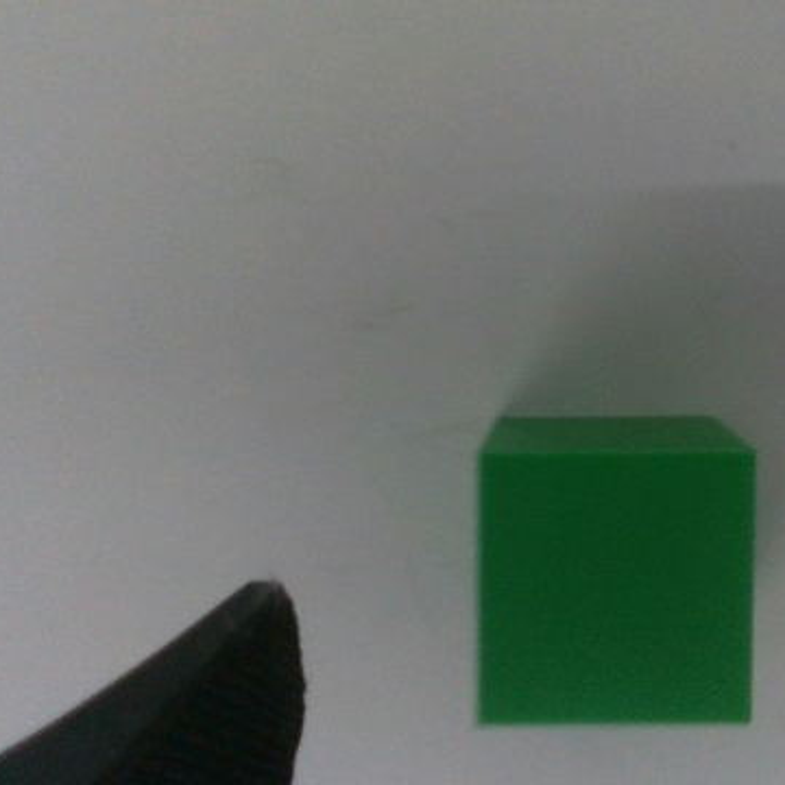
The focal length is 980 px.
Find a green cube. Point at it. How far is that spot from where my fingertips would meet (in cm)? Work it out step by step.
Where the fingertips would meet: at (593, 663), depth ≈ 11.9 cm
Green cube: at (618, 493), depth ≈ 17.3 cm
Ahead = object depth - fingertip depth = 17.3 - 11.9 = 5.4 cm
Right of the fingertips ≈ 0.8 cm
Down from the fingertips ≈ -1.5 cm
Distance = sqrt(ahead^2 + right^2 + down^2) = sqrt(5.4^2 + 0.8^2 + (-1.5)^2) = 5.7 cm
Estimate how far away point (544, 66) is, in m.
0.215
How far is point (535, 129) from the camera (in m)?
0.216
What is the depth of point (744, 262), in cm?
21.7
